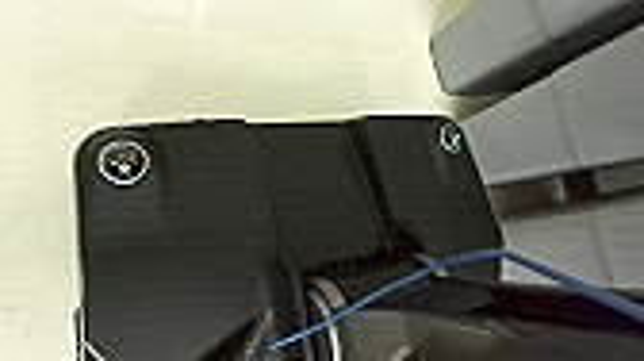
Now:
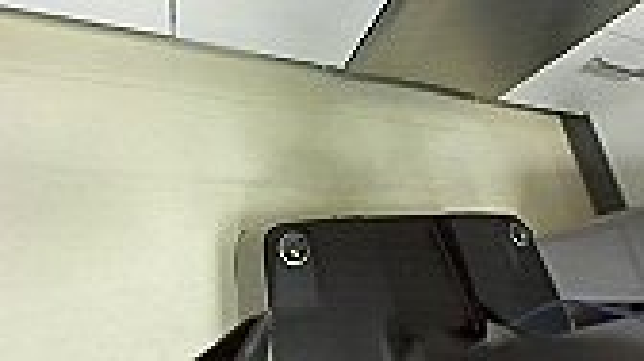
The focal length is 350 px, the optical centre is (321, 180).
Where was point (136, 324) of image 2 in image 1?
out of view
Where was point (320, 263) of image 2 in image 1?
[166, 178]
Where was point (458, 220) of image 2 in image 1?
[373, 122]
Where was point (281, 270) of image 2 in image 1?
[101, 191]
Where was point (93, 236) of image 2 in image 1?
out of view
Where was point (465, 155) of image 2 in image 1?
[409, 57]
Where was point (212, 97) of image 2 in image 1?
out of view
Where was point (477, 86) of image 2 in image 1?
out of view
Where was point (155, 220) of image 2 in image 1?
out of view
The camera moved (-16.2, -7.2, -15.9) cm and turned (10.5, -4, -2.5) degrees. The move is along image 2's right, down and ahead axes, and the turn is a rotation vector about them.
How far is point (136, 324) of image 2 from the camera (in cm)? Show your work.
In image 1: out of view, so can't triangulate
Depth by eye ≈ 72.3 cm
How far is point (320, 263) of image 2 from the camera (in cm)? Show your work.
In image 1: (166, 178)
Lens distortion: small
With the camera's turn undone = (166, 178) rotated by (-10.5, 4, 2.5) degrees = (191, 236)
Disparity in x = 191 - 320 = -129 px
Pixels from centre = 191 - 321 = -130 px
Depth = (focal length · move right - pixels from centre · move ahead) / disparity = (350 · (-16.2) - (-130) · (-15.9)) / (-129) = (-5670 - 2067) / (-129) = -7737 / (-129) = 60.0 cm
